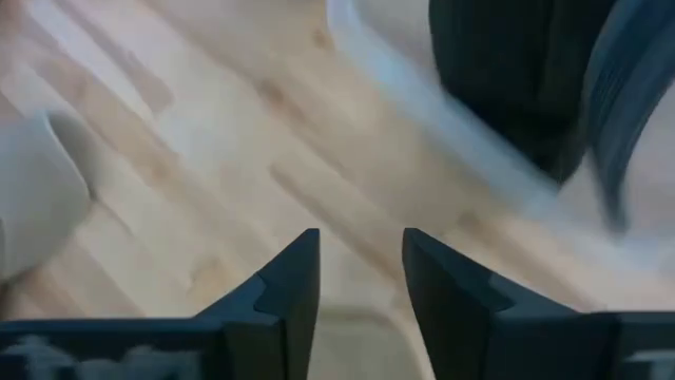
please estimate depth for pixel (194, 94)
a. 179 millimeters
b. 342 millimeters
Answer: b
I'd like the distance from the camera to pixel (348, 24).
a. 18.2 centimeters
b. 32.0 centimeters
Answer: b
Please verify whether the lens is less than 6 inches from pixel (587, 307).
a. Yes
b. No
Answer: b
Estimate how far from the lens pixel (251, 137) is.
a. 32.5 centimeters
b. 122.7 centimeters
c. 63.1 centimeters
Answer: a
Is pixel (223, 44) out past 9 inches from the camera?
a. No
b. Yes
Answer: b
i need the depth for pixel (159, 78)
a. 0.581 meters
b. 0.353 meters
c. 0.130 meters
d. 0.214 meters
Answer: b
